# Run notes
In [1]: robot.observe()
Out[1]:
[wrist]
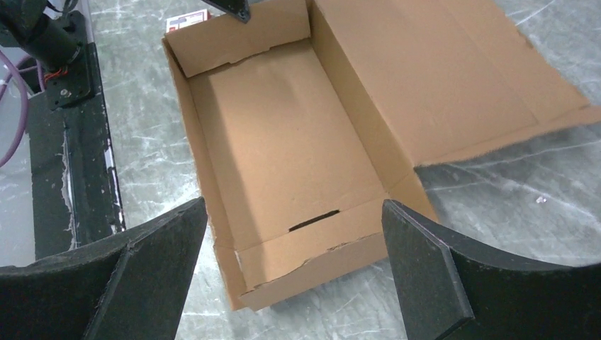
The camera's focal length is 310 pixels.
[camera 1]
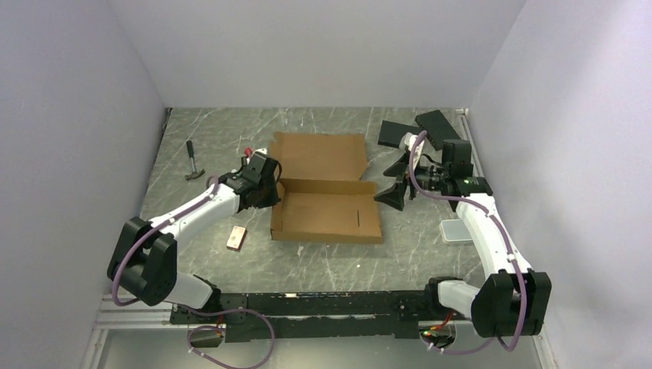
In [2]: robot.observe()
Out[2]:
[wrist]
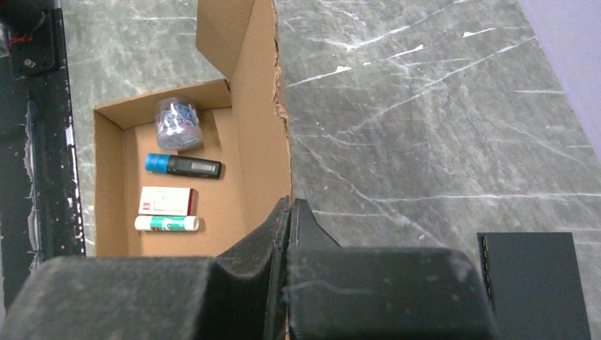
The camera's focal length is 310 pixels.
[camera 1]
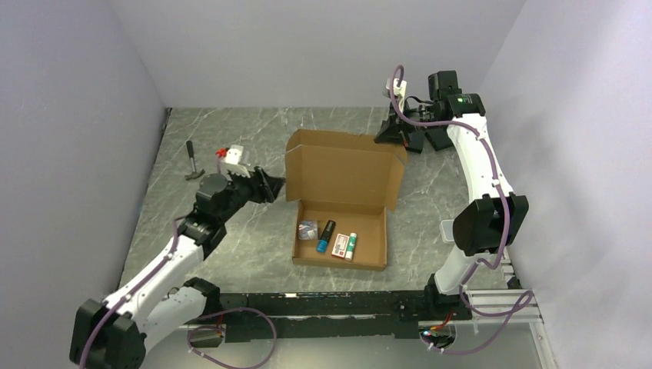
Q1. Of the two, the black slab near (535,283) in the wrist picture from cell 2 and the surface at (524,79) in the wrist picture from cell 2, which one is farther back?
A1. The surface at (524,79) in the wrist picture from cell 2

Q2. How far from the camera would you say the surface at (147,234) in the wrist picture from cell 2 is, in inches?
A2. 16.7 inches

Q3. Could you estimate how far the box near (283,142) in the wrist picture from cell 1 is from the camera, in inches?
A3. 15.2 inches

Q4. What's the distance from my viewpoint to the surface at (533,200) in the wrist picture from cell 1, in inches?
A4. 12.8 inches

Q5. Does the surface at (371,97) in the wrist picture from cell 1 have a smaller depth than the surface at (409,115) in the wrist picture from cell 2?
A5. Yes

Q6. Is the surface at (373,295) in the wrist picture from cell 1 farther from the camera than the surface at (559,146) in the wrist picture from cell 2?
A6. No

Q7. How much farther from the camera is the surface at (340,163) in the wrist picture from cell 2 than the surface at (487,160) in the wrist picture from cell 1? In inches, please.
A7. 3.1 inches

